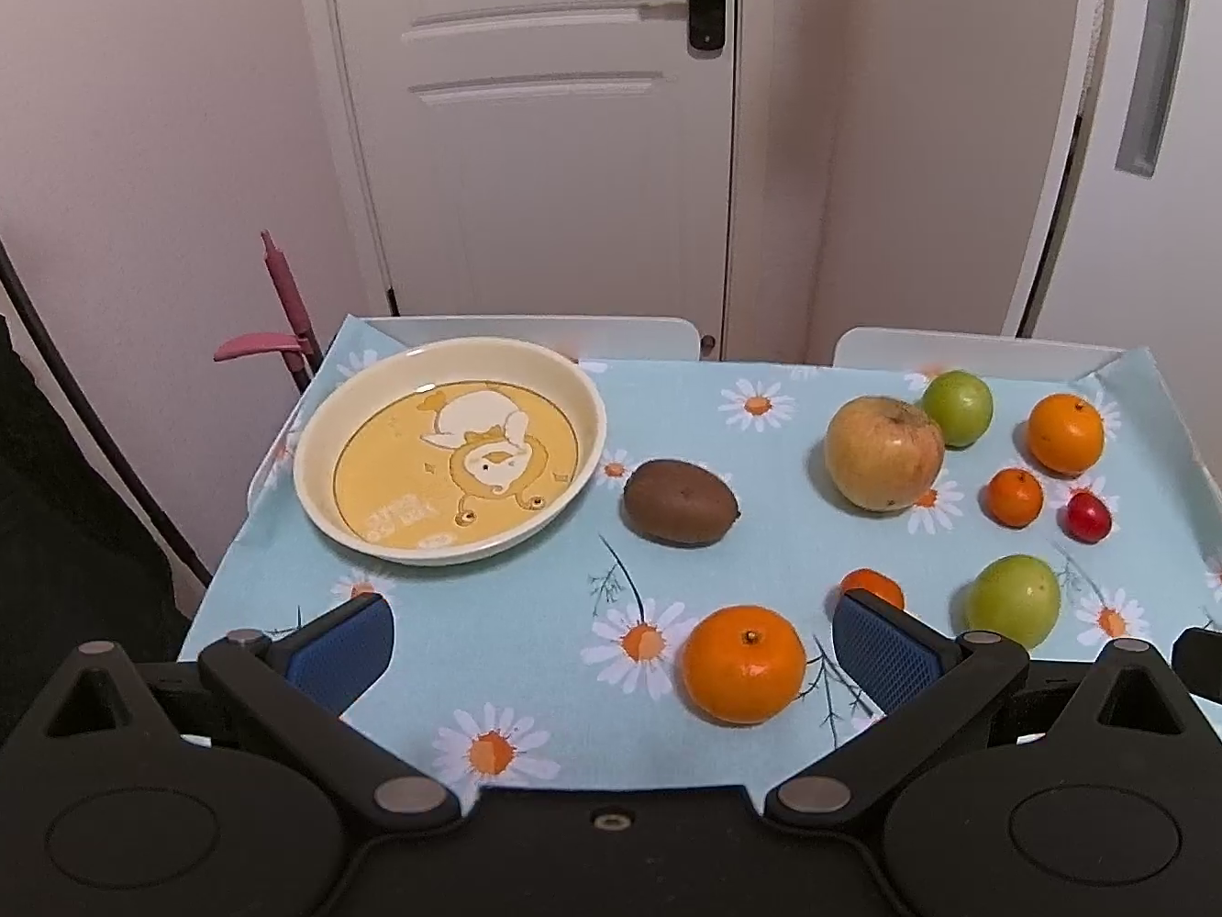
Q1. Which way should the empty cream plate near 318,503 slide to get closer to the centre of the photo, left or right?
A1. Right

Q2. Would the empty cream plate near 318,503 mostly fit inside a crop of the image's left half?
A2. Yes

